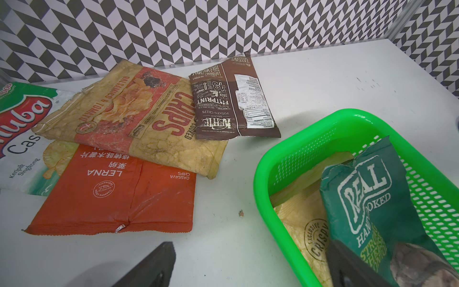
<question>The gripper needs to line up with the LERNA bag at (111,194); what side-to-side move does that take?</question>
<answer>left 18.7 centimetres</answer>
<question>Tell me the along-axis distance from the gripper's tips to the LERNA bag at (111,194).</question>
<answer>11.8 centimetres</answer>
